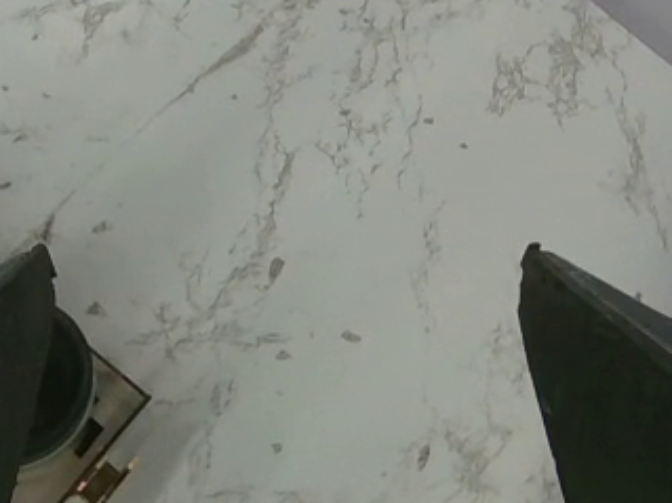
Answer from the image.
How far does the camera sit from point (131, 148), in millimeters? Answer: Maybe 465 millimeters.
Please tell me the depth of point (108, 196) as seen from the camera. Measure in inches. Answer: That's 17.8 inches.
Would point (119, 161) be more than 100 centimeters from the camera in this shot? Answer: No
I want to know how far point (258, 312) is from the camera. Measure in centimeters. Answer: Its depth is about 45.7 centimeters.
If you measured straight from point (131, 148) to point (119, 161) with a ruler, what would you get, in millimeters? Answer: They're about 11 millimeters apart.
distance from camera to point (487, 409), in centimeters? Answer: The camera is 47.8 centimeters from point (487, 409).
